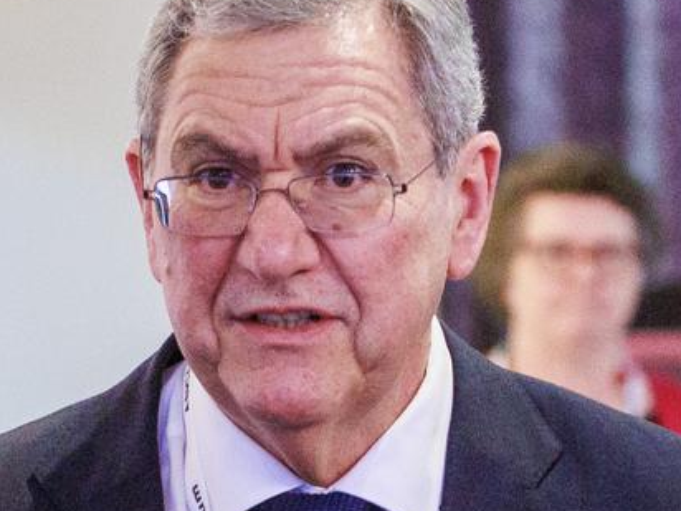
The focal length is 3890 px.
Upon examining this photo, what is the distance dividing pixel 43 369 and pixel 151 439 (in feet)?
15.2

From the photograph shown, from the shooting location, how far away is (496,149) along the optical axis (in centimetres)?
399

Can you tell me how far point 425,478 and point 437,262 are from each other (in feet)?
0.76

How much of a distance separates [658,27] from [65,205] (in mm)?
1481

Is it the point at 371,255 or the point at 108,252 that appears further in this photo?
the point at 108,252

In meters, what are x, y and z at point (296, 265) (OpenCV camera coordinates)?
(-0.04, 0.01, 3.51)

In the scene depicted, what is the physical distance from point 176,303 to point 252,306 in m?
0.14

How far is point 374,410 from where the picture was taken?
12.4 ft

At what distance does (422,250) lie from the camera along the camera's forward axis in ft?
12.2

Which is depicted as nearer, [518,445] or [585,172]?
[518,445]

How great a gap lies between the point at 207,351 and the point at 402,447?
0.32 meters

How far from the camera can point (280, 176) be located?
11.7ft

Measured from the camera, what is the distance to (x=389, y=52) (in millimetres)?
3698

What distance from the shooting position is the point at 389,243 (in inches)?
143

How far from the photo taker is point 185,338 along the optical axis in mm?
3634

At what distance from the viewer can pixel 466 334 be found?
7.71 metres

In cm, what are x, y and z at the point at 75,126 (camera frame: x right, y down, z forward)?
(-58, -28, 845)

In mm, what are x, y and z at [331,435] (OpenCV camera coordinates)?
(-9, 174, 3758)

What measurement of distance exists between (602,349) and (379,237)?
3684 millimetres

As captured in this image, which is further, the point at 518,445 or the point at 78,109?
the point at 78,109

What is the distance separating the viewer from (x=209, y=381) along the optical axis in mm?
3675
